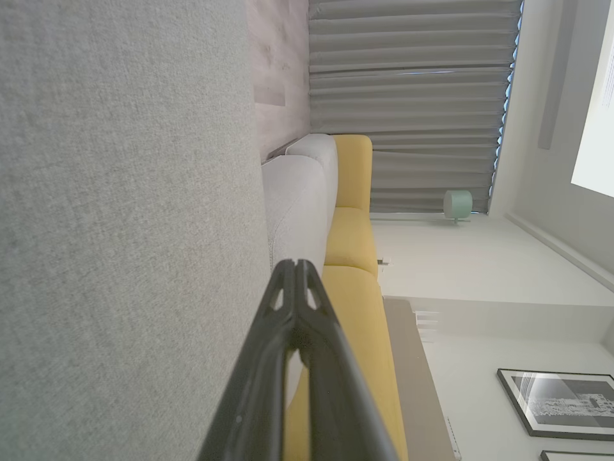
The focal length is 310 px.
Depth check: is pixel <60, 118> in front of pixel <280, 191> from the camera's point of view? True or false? True.
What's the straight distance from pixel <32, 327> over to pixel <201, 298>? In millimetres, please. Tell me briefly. It comes to 124 millimeters.
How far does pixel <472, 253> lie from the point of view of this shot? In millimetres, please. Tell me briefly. Its depth is about 2642 millimeters.
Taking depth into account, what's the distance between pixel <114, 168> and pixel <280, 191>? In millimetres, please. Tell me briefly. Around 741 millimeters, point to point.
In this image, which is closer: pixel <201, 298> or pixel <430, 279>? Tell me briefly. I'd say pixel <201, 298>.
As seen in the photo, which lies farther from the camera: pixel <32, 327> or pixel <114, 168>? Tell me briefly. It would be pixel <114, 168>.
